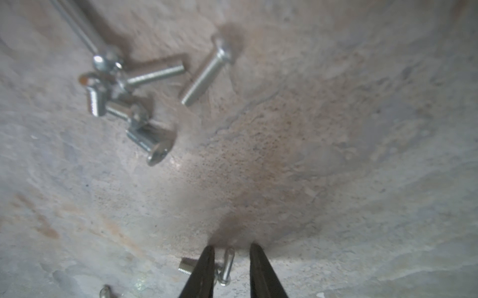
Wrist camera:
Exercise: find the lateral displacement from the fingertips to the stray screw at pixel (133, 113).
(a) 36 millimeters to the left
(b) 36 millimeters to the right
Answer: a
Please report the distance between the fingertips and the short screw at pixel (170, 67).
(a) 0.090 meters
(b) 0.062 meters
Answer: a
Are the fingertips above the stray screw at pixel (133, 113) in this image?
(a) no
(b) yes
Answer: a
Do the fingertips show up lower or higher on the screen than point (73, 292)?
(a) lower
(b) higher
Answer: b
